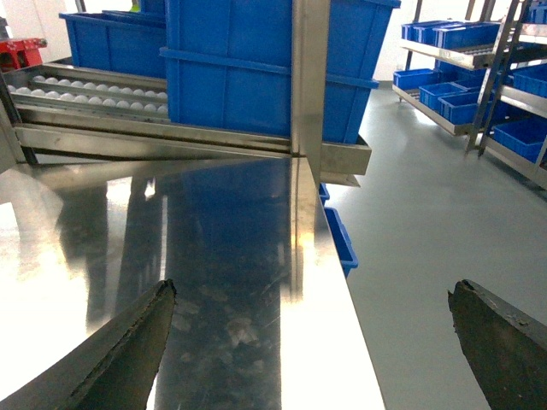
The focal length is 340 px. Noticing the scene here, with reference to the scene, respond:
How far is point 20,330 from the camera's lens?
1.136ft

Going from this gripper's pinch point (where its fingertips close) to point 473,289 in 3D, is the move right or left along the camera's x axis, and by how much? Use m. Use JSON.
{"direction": "right", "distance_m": 0.042}

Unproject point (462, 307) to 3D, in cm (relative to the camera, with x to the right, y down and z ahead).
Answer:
(5.0, 2.6, 9.2)

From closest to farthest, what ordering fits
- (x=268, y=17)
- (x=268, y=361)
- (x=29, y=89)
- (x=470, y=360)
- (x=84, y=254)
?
(x=470, y=360) < (x=268, y=361) < (x=84, y=254) < (x=268, y=17) < (x=29, y=89)

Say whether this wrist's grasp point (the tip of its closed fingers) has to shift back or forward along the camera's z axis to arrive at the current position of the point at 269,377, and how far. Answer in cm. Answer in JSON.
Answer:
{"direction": "forward", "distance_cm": 20.3}

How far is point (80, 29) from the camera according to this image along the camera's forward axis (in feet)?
3.61

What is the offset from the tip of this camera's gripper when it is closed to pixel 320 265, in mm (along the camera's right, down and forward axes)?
(45, 44, 338)

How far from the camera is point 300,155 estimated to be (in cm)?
75.9

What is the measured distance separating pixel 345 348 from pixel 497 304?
0.885 ft

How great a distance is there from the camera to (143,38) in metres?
1.13

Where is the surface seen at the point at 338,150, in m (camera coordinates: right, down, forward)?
(0.142, -0.149, 0.814)

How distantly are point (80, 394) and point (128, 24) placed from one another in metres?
1.30

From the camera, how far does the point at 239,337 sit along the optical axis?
34.1cm

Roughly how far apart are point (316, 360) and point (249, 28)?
0.66 meters

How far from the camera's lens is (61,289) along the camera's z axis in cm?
39.7

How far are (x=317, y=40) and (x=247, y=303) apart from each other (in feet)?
1.67

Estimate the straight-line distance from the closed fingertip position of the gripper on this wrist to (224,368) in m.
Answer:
0.25

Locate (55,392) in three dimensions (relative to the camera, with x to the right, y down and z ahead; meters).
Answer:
(-0.041, 0.033, 0.063)

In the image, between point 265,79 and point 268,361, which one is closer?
point 268,361

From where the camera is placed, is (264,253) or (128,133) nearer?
(264,253)

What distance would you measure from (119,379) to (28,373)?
316 millimetres

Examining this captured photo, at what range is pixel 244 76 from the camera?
2.487ft

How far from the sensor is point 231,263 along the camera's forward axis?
17.40 inches

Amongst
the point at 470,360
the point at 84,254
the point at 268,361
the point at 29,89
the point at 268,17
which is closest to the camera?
the point at 470,360

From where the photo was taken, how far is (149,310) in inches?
3.38

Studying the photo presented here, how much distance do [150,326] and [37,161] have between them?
855mm
